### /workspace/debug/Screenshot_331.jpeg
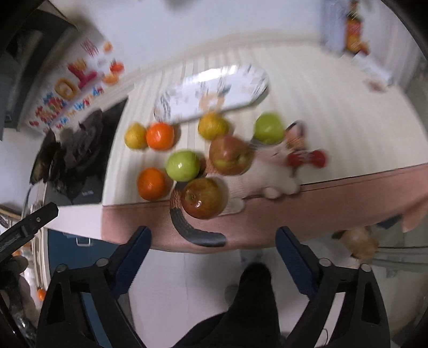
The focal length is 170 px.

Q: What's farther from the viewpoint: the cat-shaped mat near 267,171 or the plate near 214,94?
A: the plate
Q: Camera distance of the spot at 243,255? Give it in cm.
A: 92.5 centimeters
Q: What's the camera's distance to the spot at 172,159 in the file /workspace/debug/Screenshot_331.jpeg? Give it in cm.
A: 27.9 centimeters
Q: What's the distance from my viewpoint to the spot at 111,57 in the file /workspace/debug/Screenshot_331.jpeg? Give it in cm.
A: 37.7 centimeters
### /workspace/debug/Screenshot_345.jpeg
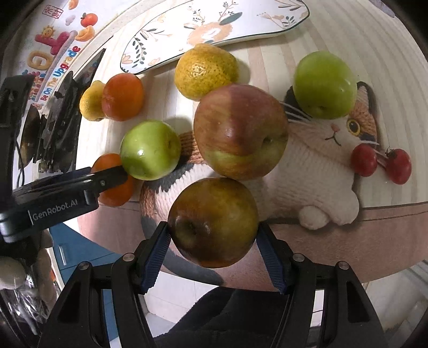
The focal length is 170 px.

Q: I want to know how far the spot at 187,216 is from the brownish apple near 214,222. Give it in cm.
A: 1.7 centimeters
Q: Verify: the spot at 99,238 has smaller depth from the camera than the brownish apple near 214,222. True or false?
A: false
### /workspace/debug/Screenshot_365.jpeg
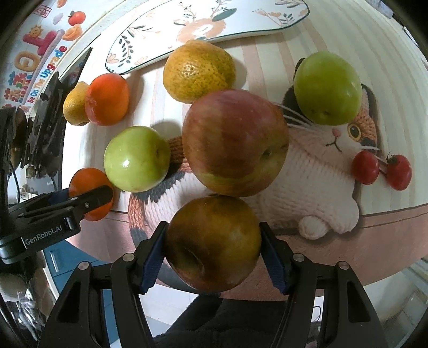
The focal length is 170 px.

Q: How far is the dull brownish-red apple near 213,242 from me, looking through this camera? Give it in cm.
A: 8.2 centimeters
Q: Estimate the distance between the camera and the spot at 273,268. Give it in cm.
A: 7.7 centimeters
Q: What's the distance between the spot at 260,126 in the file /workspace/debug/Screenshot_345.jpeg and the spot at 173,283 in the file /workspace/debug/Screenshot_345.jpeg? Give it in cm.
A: 137.2 centimeters
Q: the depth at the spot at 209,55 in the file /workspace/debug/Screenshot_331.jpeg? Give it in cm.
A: 43.5 centimeters
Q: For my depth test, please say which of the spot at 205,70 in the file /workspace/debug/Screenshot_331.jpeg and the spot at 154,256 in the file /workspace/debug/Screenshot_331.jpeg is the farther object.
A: the spot at 154,256 in the file /workspace/debug/Screenshot_331.jpeg
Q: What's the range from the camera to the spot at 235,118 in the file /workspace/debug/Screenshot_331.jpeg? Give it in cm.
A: 32.5 centimeters
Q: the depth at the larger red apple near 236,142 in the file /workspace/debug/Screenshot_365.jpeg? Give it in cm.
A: 7.0 centimeters
